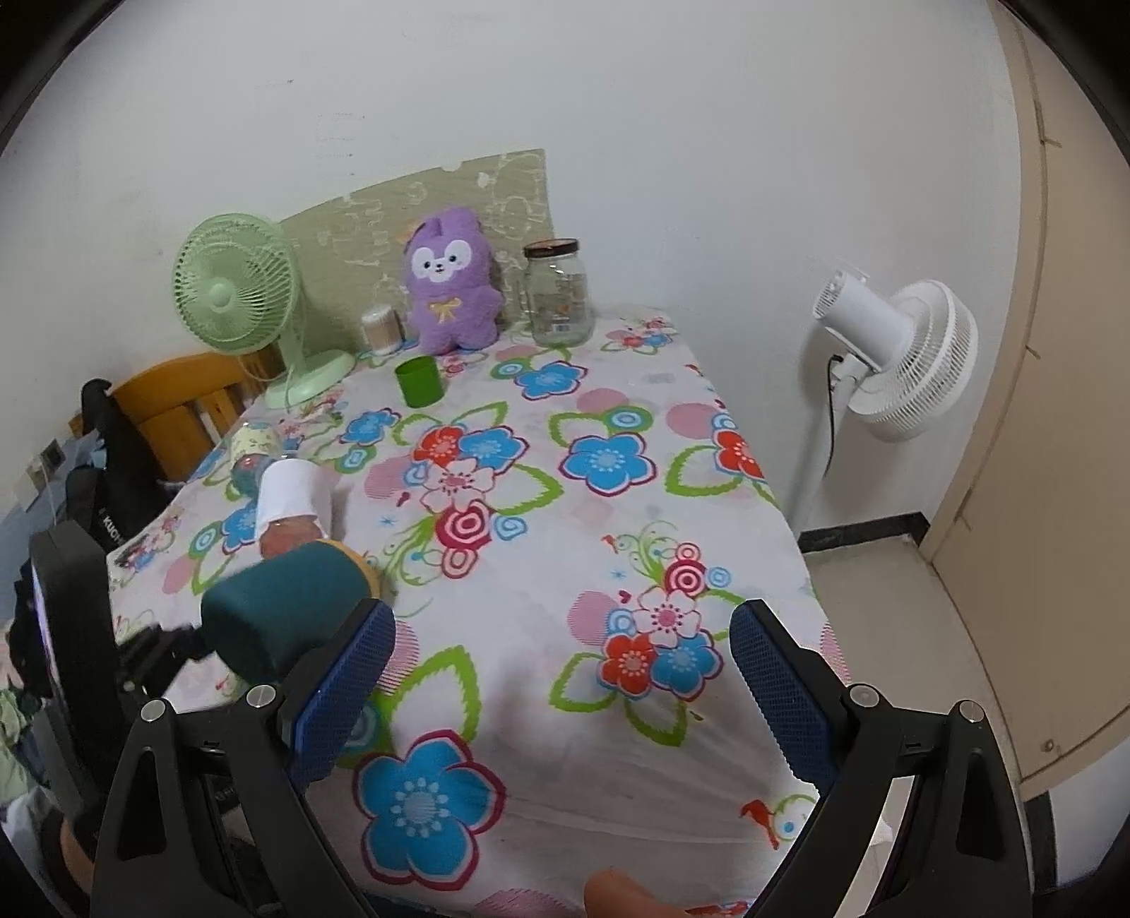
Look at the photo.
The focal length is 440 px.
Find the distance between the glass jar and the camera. 53.4 cm
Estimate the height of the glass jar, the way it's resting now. 13.5 cm
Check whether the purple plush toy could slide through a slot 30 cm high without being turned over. Yes
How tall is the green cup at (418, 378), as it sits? 4.5 cm
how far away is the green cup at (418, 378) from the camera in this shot 46.7 cm
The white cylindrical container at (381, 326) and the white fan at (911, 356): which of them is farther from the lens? The white cylindrical container
